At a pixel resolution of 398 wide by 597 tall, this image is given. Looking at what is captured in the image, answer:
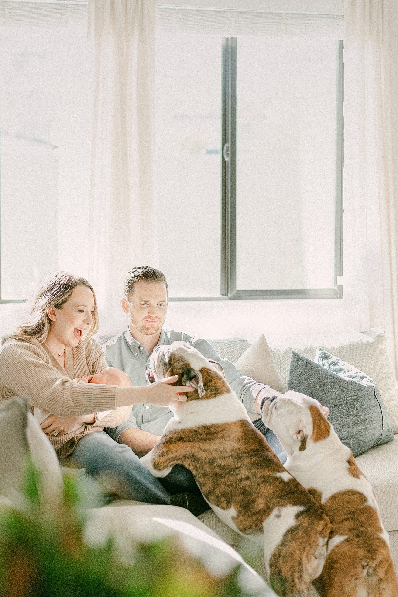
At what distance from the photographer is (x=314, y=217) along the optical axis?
3.68 metres

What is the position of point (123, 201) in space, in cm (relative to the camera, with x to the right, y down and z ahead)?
(-51, -65, 313)

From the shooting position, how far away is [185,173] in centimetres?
356

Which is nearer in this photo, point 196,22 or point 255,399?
point 255,399

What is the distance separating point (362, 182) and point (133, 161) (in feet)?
5.48

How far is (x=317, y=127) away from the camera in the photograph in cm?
368

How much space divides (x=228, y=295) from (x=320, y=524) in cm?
226

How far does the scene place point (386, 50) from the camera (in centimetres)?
339

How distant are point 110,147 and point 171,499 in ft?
7.54

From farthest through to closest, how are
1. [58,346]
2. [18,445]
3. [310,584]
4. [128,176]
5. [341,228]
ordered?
[341,228]
[128,176]
[58,346]
[310,584]
[18,445]

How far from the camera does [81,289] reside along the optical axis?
2.07 meters

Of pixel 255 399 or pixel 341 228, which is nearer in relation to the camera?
pixel 255 399

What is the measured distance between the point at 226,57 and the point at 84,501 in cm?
366

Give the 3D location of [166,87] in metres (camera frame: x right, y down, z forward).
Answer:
(-0.25, -1.58, 3.48)

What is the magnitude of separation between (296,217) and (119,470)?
8.60 ft

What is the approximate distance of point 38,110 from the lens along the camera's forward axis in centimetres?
333

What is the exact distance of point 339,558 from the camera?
1.42 meters

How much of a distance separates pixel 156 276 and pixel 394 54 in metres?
2.62

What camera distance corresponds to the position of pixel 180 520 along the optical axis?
1.50 metres

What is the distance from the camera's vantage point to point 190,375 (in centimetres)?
176

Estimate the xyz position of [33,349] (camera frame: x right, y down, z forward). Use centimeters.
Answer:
(-68, 21, 191)

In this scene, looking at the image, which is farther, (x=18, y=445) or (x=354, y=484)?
(x=354, y=484)

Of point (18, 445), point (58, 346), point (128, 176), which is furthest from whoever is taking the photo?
point (128, 176)
